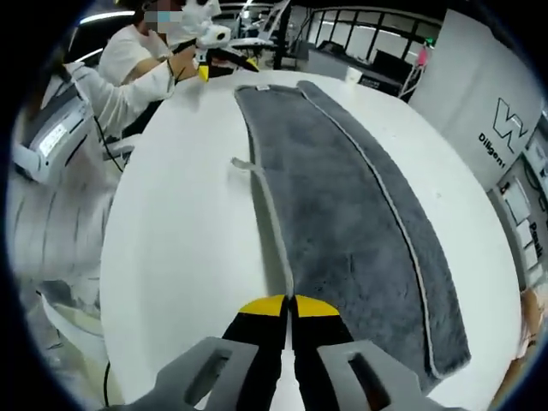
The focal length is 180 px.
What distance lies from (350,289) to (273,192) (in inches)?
5.57

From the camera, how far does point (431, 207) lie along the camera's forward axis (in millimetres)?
267

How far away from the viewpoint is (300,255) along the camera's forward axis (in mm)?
179

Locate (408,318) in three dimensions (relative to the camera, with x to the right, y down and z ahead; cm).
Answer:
(14.4, 12.2, 14.8)

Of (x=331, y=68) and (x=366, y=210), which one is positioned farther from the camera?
(x=331, y=68)

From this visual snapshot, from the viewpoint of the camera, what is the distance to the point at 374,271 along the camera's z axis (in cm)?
17.8

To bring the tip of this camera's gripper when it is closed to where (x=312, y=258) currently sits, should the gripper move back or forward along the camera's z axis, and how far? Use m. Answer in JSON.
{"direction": "forward", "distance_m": 0.051}

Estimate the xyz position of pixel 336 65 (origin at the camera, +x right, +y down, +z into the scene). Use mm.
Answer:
(669, -1921, 1709)

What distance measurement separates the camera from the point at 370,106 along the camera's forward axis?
0.51 meters

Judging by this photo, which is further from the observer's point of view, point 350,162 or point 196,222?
point 350,162

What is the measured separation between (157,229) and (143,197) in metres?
0.06

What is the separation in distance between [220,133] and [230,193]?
14.2 centimetres

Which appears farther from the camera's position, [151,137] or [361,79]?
[361,79]

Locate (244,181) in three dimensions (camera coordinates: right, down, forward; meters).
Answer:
(-0.051, -0.040, 0.226)

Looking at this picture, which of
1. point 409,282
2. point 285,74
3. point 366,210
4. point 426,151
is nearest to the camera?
point 409,282

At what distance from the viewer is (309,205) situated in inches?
8.49

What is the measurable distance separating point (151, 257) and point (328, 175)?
9.76 inches

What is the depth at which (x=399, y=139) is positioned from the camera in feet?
1.31

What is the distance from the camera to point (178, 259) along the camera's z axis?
159mm

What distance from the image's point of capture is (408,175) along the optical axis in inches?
12.06

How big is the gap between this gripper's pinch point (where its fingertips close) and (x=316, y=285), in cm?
4.4

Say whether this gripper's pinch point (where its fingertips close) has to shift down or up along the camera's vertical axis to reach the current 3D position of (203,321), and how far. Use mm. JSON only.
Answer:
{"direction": "down", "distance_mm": 43}

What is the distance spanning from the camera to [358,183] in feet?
0.82

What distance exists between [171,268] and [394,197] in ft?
1.01

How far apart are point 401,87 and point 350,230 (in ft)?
9.49

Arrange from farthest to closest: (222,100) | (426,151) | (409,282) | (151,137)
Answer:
(426,151) → (222,100) → (151,137) → (409,282)

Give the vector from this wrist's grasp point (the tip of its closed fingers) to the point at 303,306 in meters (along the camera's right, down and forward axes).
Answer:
(-0.001, -0.003, -0.035)
